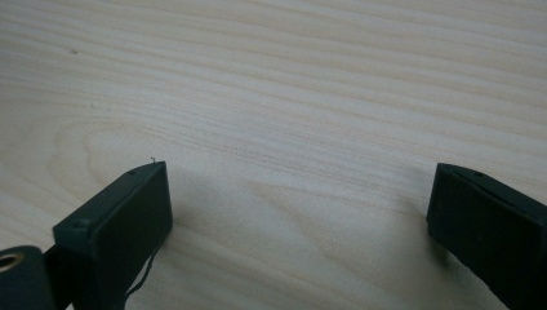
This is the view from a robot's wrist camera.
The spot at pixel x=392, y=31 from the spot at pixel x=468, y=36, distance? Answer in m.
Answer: 0.039 metres
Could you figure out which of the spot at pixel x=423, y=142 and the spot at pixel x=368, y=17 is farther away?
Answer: The spot at pixel x=368, y=17
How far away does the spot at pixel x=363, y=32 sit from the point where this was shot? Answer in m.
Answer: 0.144 metres
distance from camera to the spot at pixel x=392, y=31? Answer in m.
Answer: 0.145 metres
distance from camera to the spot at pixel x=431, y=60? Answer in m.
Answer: 0.136 metres
